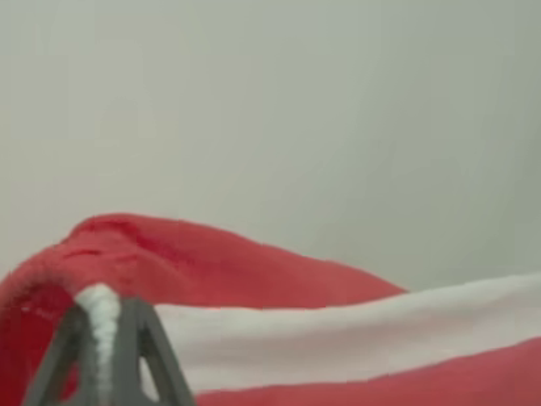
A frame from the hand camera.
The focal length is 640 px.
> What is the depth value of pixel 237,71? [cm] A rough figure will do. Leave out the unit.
47
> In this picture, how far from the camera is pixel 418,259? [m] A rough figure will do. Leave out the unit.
0.77
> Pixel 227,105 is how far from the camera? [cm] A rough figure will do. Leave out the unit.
47
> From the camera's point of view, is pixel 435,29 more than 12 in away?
yes
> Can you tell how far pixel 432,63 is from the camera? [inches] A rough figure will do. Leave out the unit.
26
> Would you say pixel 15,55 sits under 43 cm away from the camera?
yes
